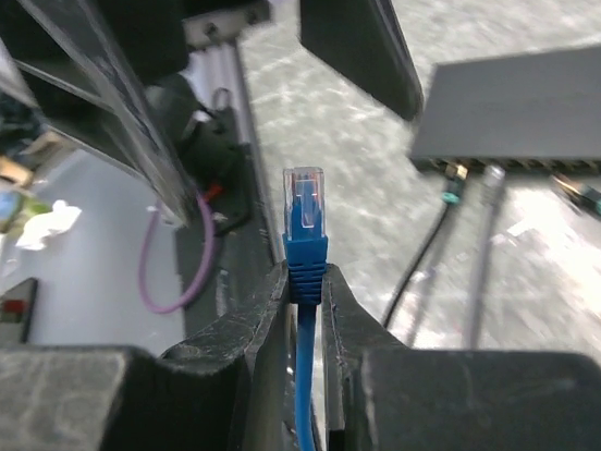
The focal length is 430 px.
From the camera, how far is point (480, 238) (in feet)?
1.043

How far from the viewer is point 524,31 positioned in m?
0.375

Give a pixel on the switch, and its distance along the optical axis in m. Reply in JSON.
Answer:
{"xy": [531, 105], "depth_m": 0.315}

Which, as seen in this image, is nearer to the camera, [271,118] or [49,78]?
[49,78]

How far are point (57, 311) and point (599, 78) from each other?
2.231 ft

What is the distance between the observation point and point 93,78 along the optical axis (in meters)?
0.111

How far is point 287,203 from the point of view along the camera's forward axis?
5.14 inches

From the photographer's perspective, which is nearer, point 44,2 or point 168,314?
point 44,2

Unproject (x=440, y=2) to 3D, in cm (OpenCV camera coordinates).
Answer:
(15.1, -24.1, 45.1)

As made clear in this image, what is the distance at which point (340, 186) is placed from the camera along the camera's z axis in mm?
422

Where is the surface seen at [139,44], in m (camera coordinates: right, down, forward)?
(-0.059, -0.066, 0.158)

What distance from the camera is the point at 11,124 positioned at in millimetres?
906

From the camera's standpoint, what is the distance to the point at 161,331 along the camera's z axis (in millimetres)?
474

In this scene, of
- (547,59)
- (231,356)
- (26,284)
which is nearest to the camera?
(231,356)

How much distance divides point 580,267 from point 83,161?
0.783 meters

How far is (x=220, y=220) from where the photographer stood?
19.40 inches

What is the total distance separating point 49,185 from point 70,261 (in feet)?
0.818

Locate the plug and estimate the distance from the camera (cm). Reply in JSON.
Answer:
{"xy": [304, 200], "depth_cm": 12.9}

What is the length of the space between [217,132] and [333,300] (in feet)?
1.594
